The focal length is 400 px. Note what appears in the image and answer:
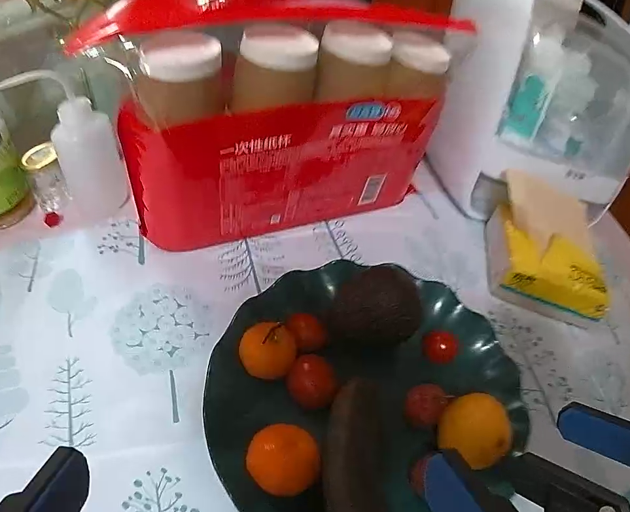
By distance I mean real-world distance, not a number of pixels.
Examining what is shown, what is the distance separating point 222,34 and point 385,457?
30.7 cm

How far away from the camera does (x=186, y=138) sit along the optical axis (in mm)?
255

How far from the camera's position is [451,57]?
0.344 meters

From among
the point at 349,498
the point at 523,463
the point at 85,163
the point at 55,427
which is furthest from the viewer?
the point at 85,163

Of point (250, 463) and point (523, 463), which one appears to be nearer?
point (523, 463)

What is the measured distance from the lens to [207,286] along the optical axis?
335mm

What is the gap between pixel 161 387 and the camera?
0.266 metres

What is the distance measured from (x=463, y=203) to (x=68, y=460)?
1.434 ft

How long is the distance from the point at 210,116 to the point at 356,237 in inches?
7.73

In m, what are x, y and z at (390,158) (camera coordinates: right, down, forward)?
(0.071, -0.092, 0.363)

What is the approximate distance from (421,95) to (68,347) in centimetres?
36.4

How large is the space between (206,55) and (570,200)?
0.377m

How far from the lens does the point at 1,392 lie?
0.777ft

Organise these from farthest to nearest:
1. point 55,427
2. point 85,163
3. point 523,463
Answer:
point 85,163
point 55,427
point 523,463

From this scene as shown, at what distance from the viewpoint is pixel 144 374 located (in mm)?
271

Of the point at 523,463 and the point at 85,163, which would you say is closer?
the point at 523,463

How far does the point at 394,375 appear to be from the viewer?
0.291m

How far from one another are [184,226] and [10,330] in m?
0.185

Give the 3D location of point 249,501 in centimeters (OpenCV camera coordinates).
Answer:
(-3.5, 14.2, 20.1)

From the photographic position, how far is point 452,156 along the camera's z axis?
0.430m

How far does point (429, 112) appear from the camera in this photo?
1.106 feet

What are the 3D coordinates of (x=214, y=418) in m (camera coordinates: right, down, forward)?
(-0.062, 0.101, 0.232)

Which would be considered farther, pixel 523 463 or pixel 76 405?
pixel 76 405
